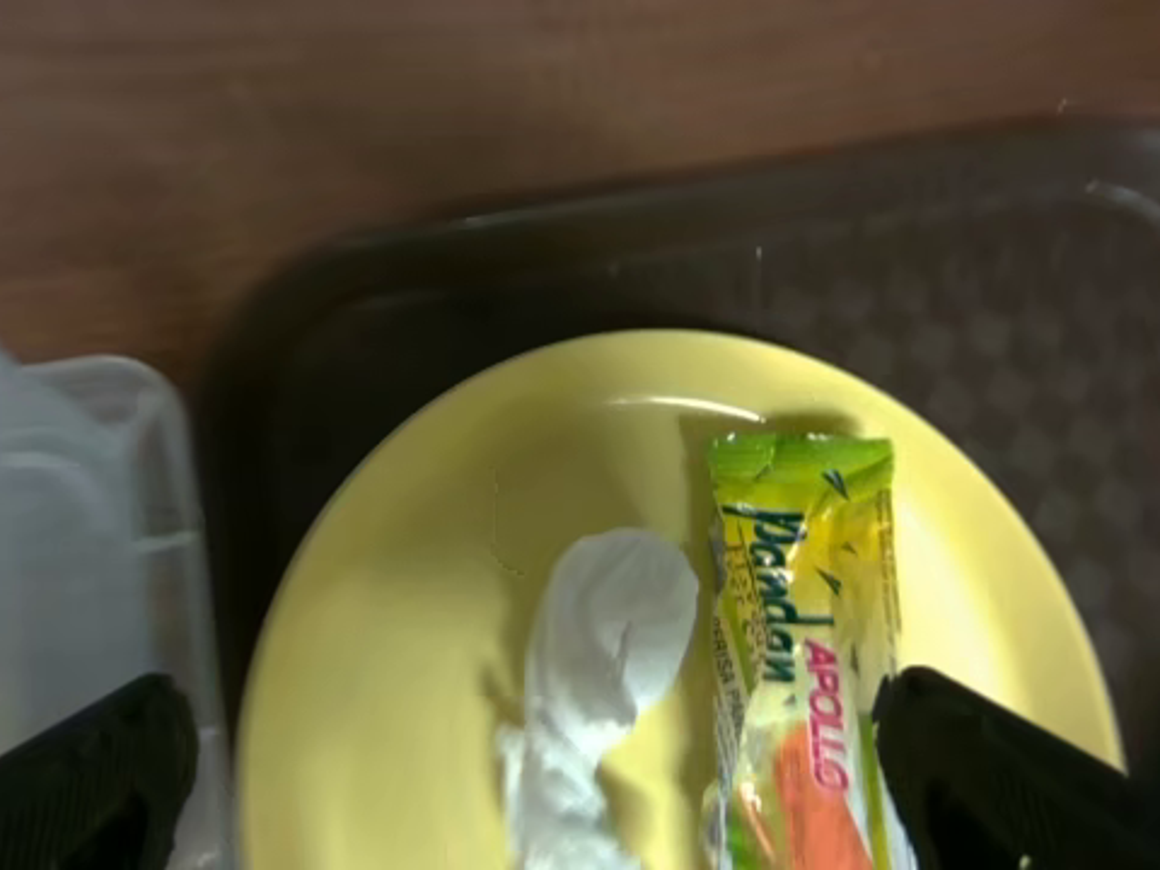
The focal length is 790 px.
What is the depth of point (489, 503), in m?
0.189
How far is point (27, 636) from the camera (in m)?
0.178
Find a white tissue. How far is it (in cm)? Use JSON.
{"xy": [617, 607], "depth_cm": 16.4}
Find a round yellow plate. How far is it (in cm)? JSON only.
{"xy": [549, 455], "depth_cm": 19.2}
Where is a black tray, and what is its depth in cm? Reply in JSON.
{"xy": [1037, 274], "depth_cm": 22.8}
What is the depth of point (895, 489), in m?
0.192
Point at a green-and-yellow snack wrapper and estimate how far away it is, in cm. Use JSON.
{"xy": [805, 605], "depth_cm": 18.3}
